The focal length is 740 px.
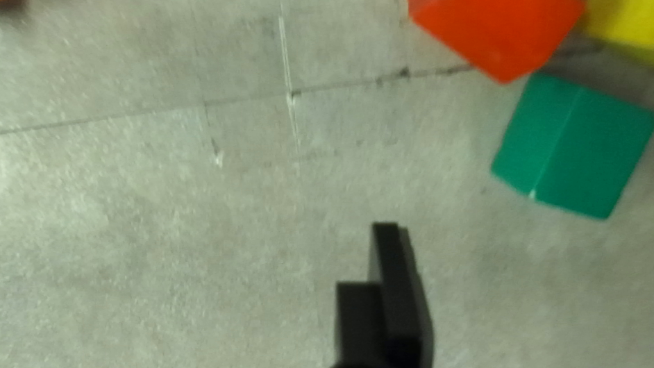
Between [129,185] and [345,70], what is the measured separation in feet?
0.274

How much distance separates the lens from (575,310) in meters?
0.303

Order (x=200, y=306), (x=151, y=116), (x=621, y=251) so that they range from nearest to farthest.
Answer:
(x=151, y=116)
(x=200, y=306)
(x=621, y=251)

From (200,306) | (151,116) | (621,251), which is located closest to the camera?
(151,116)

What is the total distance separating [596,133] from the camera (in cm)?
24.5

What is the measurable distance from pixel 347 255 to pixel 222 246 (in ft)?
0.154

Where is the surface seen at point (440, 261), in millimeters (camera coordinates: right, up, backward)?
(43, -30, -285)

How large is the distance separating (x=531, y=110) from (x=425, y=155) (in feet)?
0.128

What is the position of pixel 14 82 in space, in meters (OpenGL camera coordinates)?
(-0.100, 0.032, -0.237)

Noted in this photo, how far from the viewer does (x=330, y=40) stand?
9.94 inches

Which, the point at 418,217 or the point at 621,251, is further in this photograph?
the point at 621,251

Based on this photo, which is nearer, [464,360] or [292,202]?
[292,202]

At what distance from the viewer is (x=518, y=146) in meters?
0.261

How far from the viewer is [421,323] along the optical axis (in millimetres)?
115

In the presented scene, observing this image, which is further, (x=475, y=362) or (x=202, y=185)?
(x=475, y=362)

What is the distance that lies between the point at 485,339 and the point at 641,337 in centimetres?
6.9

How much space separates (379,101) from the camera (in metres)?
0.262

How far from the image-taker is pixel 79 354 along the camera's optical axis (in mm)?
267

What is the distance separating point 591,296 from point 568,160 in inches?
3.26

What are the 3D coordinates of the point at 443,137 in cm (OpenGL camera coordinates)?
(4.2, 1.6, -27.0)

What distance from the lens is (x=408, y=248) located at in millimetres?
138

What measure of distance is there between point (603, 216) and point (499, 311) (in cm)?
6.3

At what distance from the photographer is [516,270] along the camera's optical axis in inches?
11.52
